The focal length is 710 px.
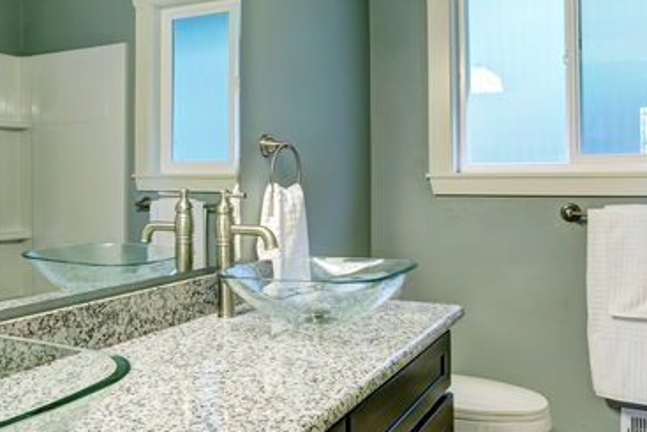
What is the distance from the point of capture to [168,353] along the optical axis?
56.8 inches

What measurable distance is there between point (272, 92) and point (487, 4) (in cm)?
117

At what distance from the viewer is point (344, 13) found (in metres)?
2.80

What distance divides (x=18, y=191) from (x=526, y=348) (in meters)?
2.13

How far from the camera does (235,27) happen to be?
2.00 metres

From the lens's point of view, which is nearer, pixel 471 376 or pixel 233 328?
pixel 233 328

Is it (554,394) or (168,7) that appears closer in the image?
(168,7)

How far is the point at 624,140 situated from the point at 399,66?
0.88 metres

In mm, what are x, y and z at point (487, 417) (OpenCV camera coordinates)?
(480, 603, 2285)

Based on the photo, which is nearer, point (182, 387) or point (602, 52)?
point (182, 387)

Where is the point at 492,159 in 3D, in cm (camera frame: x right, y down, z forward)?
(66, -23, 297)

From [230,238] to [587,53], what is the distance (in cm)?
168

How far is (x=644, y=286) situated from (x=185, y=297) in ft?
5.36

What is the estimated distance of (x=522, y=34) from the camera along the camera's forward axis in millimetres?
2900

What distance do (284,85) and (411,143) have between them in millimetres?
851

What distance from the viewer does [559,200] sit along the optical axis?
2.81 meters

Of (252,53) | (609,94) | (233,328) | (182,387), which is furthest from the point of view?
(609,94)

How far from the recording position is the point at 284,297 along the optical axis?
5.13 ft

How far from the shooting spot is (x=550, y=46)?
2.86 m

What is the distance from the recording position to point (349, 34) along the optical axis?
285cm

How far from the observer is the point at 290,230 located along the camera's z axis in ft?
7.20

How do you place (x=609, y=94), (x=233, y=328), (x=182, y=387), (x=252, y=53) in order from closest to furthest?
(x=182, y=387), (x=233, y=328), (x=252, y=53), (x=609, y=94)

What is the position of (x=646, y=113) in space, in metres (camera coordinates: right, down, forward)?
(1.14, -0.38, 2.74)
